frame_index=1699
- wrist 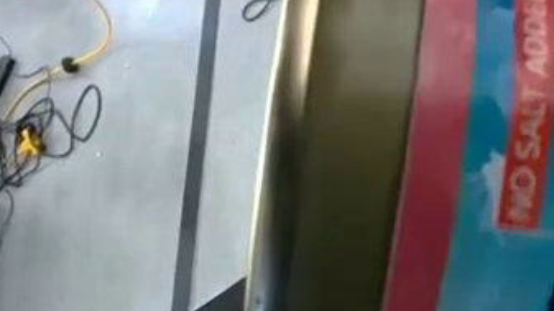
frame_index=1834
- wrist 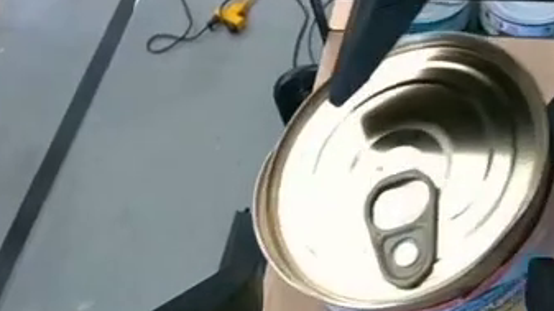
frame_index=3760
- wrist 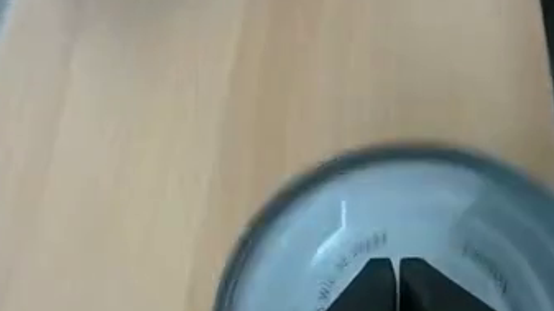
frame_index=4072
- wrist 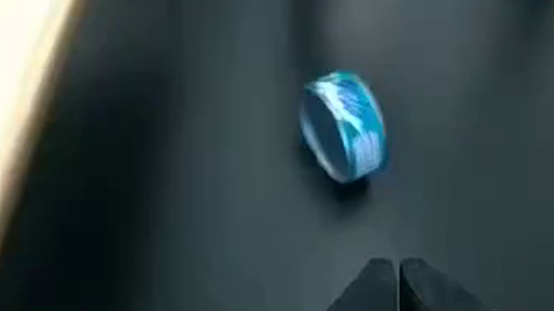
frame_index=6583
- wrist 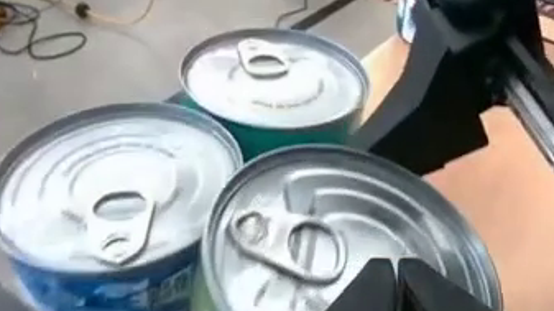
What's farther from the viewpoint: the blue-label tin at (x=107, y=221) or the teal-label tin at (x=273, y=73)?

the teal-label tin

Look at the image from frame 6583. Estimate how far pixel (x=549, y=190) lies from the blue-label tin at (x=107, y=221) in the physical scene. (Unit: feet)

approx. 0.8 feet

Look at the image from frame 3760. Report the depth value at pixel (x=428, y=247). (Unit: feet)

approx. 0.4 feet

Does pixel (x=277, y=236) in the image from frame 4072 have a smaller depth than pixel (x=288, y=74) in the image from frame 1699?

no

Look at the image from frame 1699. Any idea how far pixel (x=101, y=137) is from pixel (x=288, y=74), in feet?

approx. 7.0 feet

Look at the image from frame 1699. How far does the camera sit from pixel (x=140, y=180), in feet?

approx. 6.2 feet

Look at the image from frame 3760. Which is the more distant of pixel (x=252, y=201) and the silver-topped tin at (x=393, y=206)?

pixel (x=252, y=201)

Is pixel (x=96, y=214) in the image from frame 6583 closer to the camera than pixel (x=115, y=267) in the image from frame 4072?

yes

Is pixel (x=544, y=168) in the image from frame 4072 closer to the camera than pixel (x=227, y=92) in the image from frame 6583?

no

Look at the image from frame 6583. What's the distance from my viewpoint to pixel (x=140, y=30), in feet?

approx. 7.9 feet

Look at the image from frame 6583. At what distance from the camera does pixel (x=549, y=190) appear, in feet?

approx. 0.9 feet

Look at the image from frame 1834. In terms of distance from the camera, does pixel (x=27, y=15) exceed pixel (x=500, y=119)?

yes

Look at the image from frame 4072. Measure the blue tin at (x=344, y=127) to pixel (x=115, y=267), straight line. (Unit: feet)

approx. 0.7 feet

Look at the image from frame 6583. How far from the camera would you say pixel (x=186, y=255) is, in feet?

approx. 0.6 feet

